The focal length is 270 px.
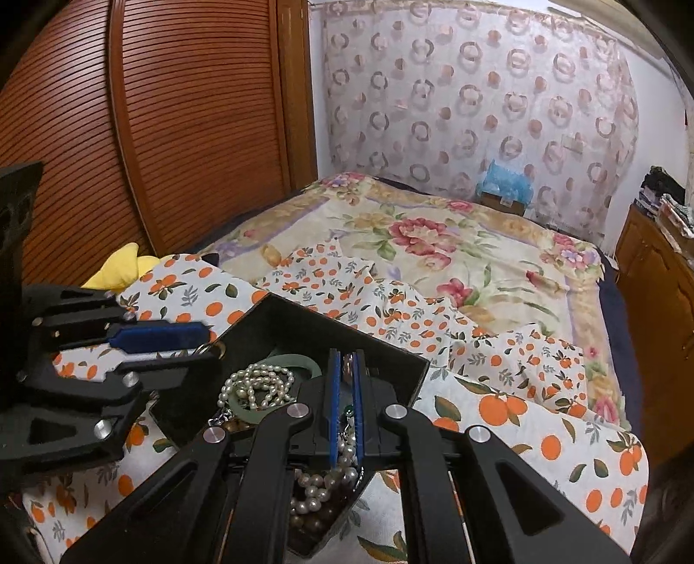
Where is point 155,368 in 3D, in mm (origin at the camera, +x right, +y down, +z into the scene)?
(-84, 33, 93)

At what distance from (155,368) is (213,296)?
0.205 metres

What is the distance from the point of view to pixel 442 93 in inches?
51.63

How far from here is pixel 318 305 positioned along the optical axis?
2.067ft

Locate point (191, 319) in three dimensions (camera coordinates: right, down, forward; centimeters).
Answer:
(-16.9, 2.9, 25.8)

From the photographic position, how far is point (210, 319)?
0.846ft

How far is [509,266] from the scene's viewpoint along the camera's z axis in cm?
76.7

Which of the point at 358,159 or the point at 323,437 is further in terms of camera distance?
the point at 358,159

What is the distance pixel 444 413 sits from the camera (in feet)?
0.569

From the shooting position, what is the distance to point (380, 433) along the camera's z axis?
7.4cm

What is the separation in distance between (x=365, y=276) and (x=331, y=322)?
1.507 ft

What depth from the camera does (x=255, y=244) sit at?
0.805 m

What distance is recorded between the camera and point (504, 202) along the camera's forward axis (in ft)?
4.504

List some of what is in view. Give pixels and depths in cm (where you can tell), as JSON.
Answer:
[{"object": "wooden slatted wardrobe", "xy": [152, 130], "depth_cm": 55.5}, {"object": "green jade bangle", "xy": [291, 362]}, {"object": "black open box", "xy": [330, 330], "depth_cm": 17.6}, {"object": "orange-print cloth", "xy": [521, 404], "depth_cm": 16.6}]

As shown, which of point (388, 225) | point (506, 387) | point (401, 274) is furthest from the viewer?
point (388, 225)

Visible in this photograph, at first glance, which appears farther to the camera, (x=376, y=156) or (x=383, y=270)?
(x=376, y=156)

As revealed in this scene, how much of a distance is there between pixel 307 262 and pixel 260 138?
670 millimetres

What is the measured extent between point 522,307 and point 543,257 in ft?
1.225
